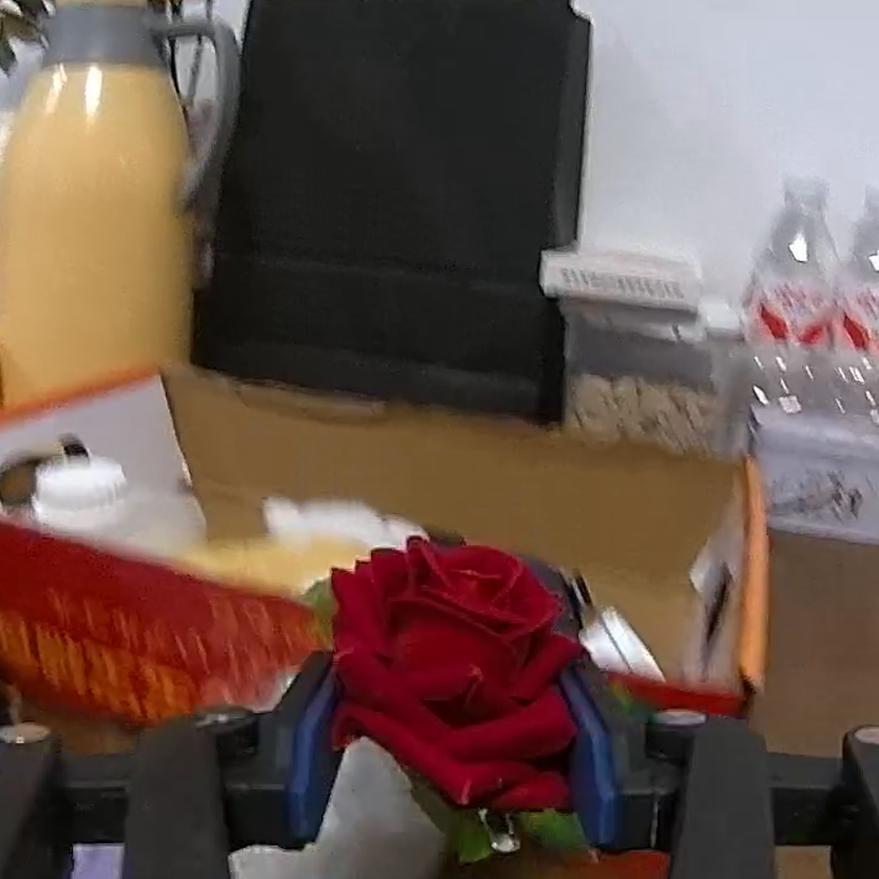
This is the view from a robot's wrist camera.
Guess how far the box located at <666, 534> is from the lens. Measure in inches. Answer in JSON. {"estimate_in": 17.3}
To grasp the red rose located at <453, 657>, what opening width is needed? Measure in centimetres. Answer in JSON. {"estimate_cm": 3.2}
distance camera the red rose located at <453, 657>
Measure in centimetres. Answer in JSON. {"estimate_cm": 13.0}
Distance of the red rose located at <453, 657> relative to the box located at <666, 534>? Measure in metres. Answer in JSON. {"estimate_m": 0.326}
